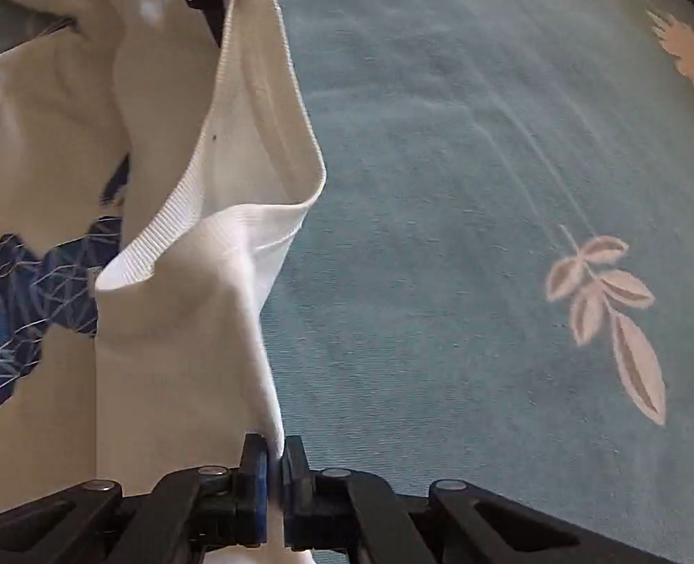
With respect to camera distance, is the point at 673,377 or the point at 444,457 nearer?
the point at 444,457

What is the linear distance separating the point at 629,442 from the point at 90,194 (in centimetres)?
31.4

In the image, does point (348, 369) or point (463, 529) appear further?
point (348, 369)

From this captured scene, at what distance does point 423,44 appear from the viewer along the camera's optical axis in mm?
339

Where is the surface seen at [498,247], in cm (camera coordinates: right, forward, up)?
(8.3, 27.6, 1.9)

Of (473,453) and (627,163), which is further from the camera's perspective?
(627,163)

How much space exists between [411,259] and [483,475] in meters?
0.11

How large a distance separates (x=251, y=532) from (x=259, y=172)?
0.12 m

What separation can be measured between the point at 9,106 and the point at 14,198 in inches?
3.04

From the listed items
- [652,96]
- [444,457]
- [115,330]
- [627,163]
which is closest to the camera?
[115,330]

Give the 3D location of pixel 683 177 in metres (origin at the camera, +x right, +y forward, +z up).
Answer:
(0.265, 0.341, 0.085)

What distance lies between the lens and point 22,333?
208mm

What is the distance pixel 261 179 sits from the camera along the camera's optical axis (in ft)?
0.58

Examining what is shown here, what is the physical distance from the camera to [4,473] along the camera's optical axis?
0.18 metres

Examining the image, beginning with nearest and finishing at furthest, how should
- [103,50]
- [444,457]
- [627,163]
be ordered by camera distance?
[444,457] < [103,50] < [627,163]

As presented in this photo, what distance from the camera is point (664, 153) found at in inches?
13.67

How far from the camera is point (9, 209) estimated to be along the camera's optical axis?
0.772ft

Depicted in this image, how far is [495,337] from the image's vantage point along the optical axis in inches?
9.91

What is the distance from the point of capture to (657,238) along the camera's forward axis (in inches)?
12.00

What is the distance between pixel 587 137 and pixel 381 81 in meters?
0.15

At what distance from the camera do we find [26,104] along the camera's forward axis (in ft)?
0.87

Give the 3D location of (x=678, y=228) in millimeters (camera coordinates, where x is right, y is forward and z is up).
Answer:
(237, 315, 42)

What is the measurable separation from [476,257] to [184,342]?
173 millimetres
